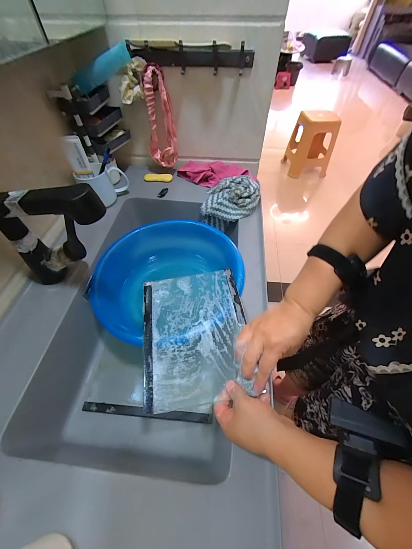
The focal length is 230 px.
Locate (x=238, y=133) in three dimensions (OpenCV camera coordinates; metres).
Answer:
(0.090, -0.394, 0.642)

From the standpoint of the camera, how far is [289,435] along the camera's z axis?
25.7 centimetres

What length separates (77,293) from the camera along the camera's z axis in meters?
0.473

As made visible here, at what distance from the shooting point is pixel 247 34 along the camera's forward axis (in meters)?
0.492

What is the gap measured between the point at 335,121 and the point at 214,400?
2238 millimetres

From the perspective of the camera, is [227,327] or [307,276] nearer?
[307,276]

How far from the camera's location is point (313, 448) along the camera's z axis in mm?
240

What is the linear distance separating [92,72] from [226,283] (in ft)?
1.855

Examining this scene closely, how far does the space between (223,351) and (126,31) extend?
0.740 meters

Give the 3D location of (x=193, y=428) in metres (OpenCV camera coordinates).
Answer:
(-0.024, 0.298, 0.443)

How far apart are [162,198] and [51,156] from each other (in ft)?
0.895

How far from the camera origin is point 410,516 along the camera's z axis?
0.570ft

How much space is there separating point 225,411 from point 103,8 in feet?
2.898

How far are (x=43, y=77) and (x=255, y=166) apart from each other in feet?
1.883

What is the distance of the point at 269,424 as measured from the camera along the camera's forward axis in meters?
0.272

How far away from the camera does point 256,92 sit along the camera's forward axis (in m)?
0.569

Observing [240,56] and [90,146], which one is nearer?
[240,56]

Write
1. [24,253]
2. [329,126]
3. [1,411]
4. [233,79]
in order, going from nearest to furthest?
[1,411] < [24,253] < [233,79] < [329,126]

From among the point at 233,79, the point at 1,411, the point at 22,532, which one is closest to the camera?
the point at 22,532

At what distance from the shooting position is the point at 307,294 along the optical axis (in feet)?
1.131

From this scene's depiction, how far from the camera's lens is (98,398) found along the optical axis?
1.533 ft

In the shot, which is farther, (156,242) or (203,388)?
(156,242)

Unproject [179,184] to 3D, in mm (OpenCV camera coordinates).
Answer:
(-82, -275, 705)
